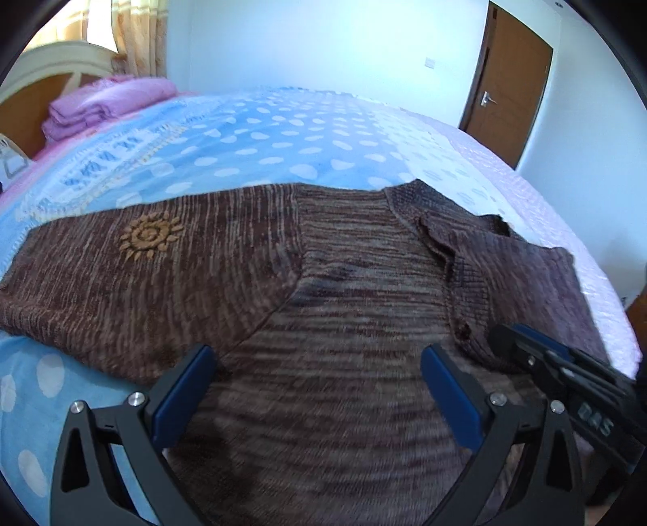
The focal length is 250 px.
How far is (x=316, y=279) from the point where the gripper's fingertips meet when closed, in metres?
0.04

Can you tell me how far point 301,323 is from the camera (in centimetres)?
12.8

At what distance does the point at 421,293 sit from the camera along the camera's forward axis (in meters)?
0.15

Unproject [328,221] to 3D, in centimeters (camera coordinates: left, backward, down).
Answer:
(-0.9, -18.8, -4.3)

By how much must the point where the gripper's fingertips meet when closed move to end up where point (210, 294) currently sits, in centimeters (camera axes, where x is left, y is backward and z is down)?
(6.2, -0.5, -2.4)

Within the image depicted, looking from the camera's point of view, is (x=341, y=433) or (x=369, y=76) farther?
(x=369, y=76)

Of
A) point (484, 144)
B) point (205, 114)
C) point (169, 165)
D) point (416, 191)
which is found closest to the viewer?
point (416, 191)

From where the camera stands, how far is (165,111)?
470 millimetres

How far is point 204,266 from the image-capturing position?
15.0cm

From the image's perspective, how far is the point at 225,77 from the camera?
1.47 meters

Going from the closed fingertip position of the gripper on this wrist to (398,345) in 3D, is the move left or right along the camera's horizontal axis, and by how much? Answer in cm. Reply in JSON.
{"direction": "right", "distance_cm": 4.4}

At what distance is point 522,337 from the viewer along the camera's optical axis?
10.3 cm

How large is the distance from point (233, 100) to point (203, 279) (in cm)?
67.6

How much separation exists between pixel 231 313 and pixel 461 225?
220mm

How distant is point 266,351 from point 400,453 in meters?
0.08

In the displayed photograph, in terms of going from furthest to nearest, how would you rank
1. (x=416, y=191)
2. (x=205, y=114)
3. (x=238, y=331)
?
(x=205, y=114)
(x=416, y=191)
(x=238, y=331)

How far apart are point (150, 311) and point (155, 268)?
0.04 metres

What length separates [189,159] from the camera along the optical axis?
10.47 inches

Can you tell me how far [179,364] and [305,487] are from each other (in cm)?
7.0

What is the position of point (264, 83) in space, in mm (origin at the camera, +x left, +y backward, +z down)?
(427, -1543, -1590)

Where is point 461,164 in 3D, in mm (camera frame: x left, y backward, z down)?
(-300, -409, -232)

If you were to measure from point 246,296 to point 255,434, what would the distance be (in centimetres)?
7.7

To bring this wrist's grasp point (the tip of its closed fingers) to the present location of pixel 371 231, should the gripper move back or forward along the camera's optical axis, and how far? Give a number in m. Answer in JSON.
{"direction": "forward", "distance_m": 0.056}

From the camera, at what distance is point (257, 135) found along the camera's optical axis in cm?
34.6

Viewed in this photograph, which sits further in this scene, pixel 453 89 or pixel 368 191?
pixel 453 89

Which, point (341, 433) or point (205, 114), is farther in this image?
point (205, 114)

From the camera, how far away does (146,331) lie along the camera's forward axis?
11.2cm
